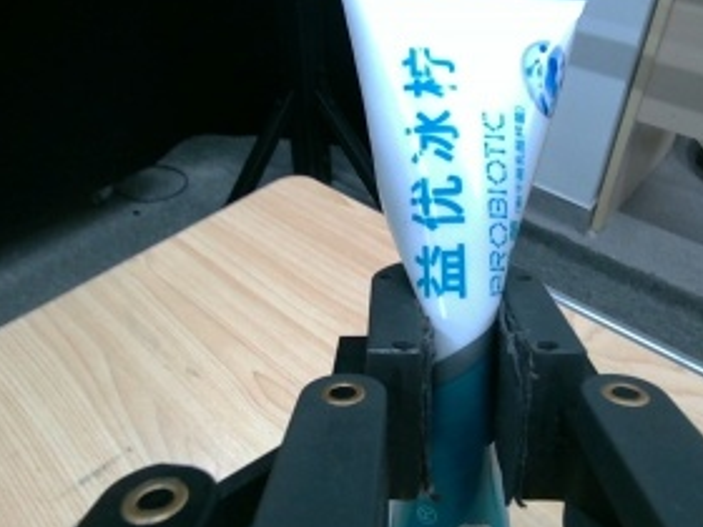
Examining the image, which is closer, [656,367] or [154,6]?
[656,367]

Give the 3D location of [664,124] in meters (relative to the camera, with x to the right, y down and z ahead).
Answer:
(0.699, -0.312, 1.158)

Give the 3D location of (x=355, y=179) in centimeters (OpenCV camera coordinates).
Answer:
(1.6, -24.0, 157.6)

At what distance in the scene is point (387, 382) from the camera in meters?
0.077

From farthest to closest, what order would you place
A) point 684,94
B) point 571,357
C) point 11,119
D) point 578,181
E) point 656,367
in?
point 578,181 → point 11,119 → point 684,94 → point 656,367 → point 571,357

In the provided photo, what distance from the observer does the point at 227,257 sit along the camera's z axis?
442 millimetres

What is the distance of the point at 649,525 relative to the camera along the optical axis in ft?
0.161

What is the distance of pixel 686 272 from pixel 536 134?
1422 millimetres

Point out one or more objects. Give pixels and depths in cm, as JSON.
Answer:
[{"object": "toothpaste tube", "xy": [463, 124], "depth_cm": 8.2}]

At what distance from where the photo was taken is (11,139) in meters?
1.291

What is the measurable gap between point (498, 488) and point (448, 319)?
32mm

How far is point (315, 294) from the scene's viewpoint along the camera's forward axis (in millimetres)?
404

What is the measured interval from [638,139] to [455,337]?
1.436 m

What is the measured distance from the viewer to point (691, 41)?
104.2cm

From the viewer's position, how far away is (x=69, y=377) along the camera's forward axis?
0.358 meters

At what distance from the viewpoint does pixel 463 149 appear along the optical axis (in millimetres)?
83

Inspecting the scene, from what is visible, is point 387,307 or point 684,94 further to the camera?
point 684,94

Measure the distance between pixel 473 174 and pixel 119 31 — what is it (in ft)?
4.756
